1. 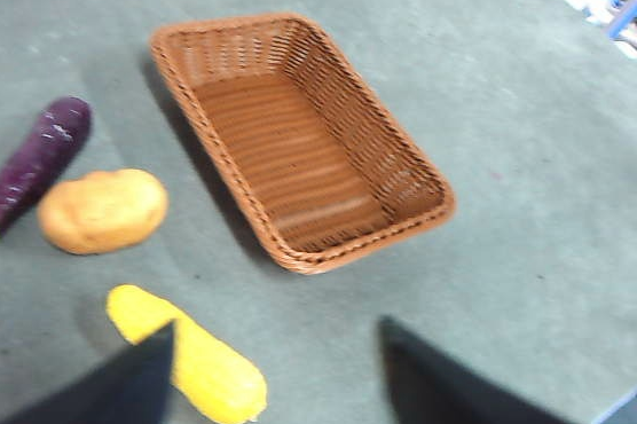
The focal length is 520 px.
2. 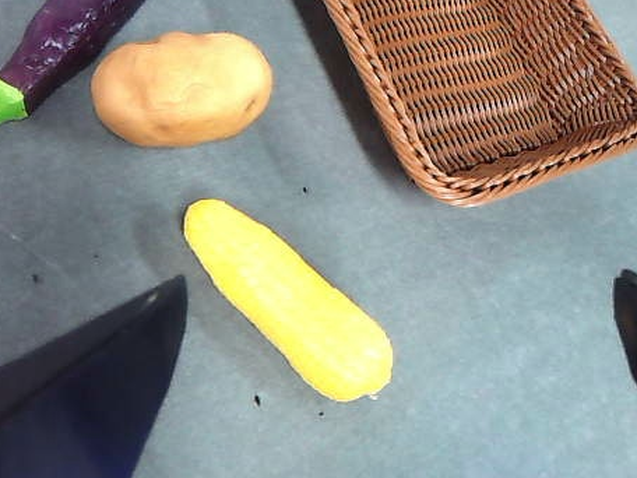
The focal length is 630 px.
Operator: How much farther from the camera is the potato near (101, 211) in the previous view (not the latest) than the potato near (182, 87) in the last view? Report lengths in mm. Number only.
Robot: 51
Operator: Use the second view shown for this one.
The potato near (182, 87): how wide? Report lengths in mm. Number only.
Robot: 61
